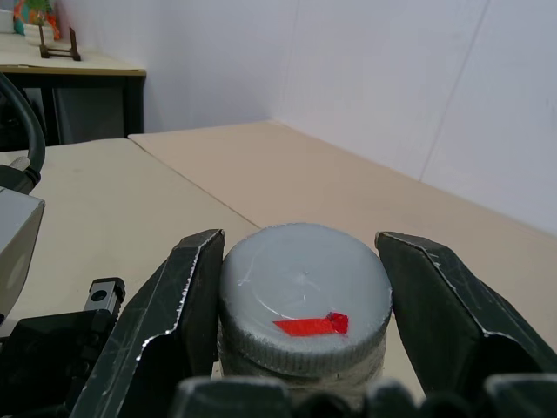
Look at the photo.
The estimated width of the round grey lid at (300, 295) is 4.0 centimeters.
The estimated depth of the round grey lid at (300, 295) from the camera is 7.7 centimeters.
